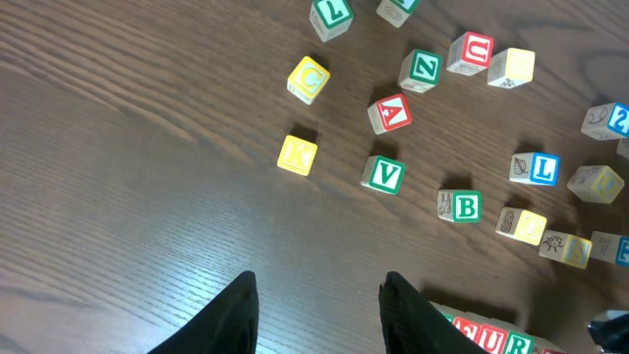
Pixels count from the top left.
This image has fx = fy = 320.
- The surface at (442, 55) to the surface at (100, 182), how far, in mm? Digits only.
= 368
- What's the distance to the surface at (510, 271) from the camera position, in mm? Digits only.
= 352
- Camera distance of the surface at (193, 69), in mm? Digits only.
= 310
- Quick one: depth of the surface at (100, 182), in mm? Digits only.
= 301
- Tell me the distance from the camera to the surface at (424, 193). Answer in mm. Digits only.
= 339
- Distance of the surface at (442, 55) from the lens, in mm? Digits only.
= 340
